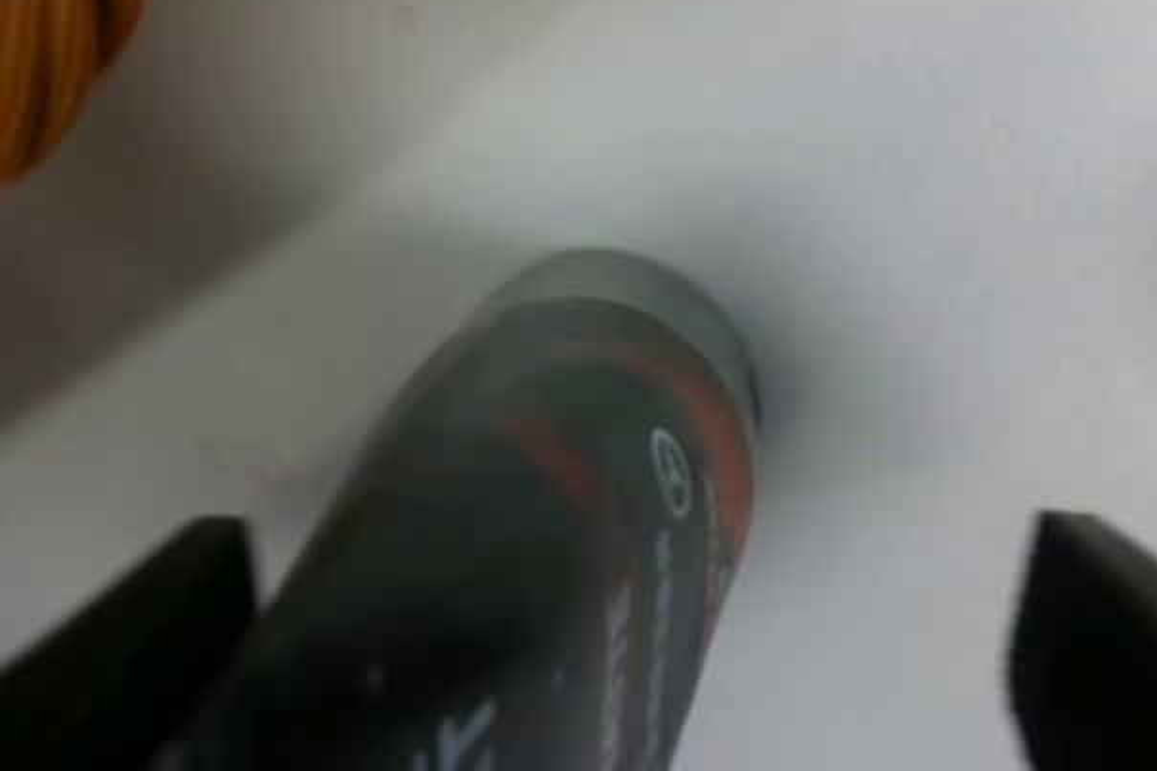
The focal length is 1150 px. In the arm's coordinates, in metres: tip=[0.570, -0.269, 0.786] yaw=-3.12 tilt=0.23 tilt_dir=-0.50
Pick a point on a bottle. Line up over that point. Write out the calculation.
Bottle: at (553, 486)
Spot straight below the gripper: (654, 616)
Gap right in the image ≈ -0.004 m
Gap up in the image ≈ 0.024 m
Image right, in the arm's axes = (cos(yaw), sin(yaw)) = (cos(-3.12), sin(-3.12)) = (-1.000, -0.022)
Image up, in the arm's axes = (-sin(yaw), cos(yaw)) = (0.022, -1.000)
Move = gap right * image right + gap up * image up = -0.004 * (-1.000, -0.022) + 0.024 * (0.022, -1.000) = (0.005, -0.024) m
New position = tip + move = (0.570, -0.269) + (0.005, -0.024) = (0.575, -0.293) m
Distance to move = sqrt(0.005^2 + (-0.024)^2) = 0.025 m
Lined up before moving (within 0.02 m)? 0.025 >= 0.02, so no
